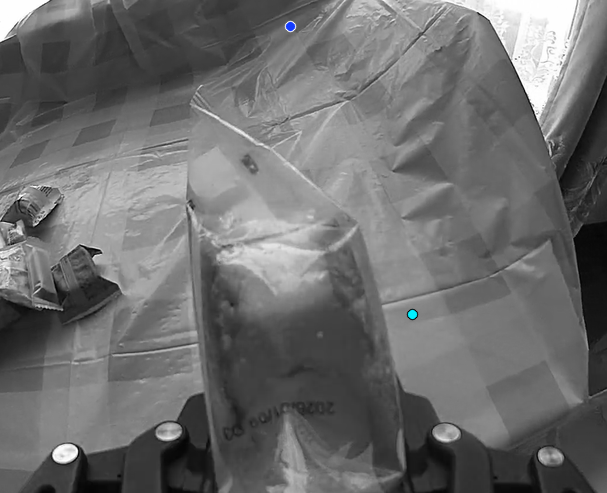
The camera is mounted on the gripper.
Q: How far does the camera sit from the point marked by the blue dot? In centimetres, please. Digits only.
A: 46.9
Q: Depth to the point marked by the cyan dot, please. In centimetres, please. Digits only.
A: 22.4
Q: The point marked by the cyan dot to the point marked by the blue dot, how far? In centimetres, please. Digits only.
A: 45.8
